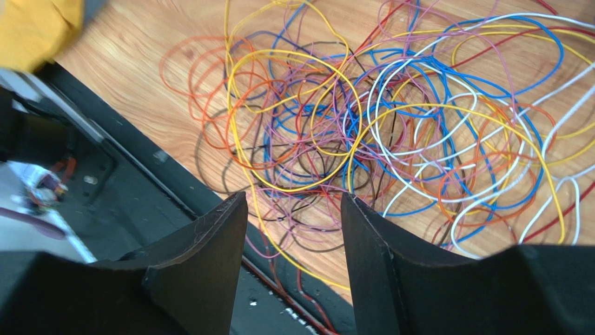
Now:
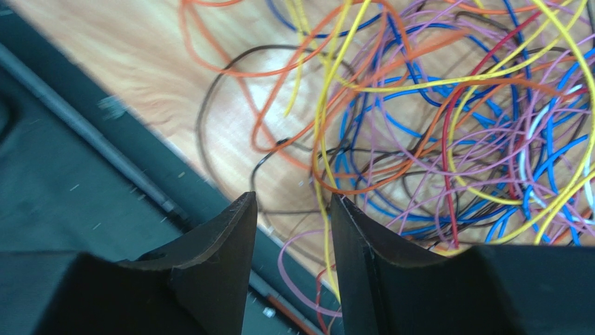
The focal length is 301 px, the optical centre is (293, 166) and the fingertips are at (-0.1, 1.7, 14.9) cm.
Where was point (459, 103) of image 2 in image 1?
[313, 112]
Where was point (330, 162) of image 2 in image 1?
[252, 154]
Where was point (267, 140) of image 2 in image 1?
[229, 153]
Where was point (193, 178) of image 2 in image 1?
[197, 188]
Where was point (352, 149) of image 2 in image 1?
[267, 147]
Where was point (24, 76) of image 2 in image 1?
[122, 148]
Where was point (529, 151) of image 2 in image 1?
[345, 124]
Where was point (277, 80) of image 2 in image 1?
[228, 120]
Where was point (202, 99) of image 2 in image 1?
[197, 139]
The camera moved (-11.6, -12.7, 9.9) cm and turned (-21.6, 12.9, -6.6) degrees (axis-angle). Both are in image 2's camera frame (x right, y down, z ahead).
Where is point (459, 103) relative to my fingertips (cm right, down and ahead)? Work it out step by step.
Same point in image 1: (313, 112)
Lens distortion: small
Without the rotation = (313, 112) rotated by (21.6, -12.9, 6.6) degrees = (256, -23)
Shift in x = 256 − 459 = -203 px
Pixels from centre = 256 − 293 = -37 px
Depth = (focal length × move right − pixels from centre × move ahead) / shift = (301 × (-11.6) − (-37) × 9.9) / (-203) = (-3491.6 − (-366.3)) / (-203) = -3125.3 / (-203) = 15.4 cm
Right of the camera = (x − centre x) × depth / focal length = (459 − 293) × 15.4 / 301 = 8.5 cm
Down from the camera = (y − centre y) × depth / focal length = (103 − 166) × 15.4 / 301 = -3.2 cm
From the fingertips = (right, down, depth) − fingertips = (8.5, -3.2, 15.4) − (-0.1, 1.7, 14.9) = (8.6, -4.9, 0.5) cm
Between the fingers? no
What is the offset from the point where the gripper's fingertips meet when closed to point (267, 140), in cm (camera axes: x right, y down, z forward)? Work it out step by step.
Same point in image 1: (229, 153)
Lens distortion: small
Without the rotation = (229, 153) rotated by (21.6, -12.9, 6.6) degrees = (151, 11)
Shift in y = 11 − 140 = -129 px
Pixels from centre = 11 − 166 = -155 px
Depth = (focal length × move down − pixels from centre × move ahead) / shift = (301 × (-12.7) − (-155) × 9.9) / (-129) = (-3822.7 − (-1534.5)) / (-129) = -2288.2 / (-129) = 17.7 cm
Right of the camera = (x − centre x) × depth / focal length = (267 − 293) × 17.7 / 301 = -1.5 cm
Down from the camera = (y − centre y) × depth / focal length = (140 − 166) × 17.7 / 301 = -1.5 cm
From the fingertips = (right, down, depth) − fingertips = (-1.5, -1.5, 17.7) − (-0.1, 1.7, 14.9) = (-1.4, -3.2, 2.8) cm
Between the fingers? no
